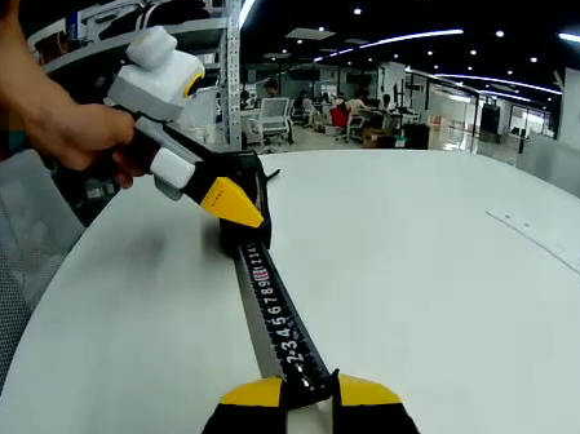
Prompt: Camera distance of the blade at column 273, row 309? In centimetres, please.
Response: 15.6 centimetres

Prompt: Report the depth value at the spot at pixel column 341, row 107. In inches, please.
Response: 188.8 inches

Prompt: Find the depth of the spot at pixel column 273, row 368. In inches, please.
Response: 4.8 inches

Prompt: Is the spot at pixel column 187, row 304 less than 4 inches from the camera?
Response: no

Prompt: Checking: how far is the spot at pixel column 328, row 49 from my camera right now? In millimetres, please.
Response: 5345 millimetres

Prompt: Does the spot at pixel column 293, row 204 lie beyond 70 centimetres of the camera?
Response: no

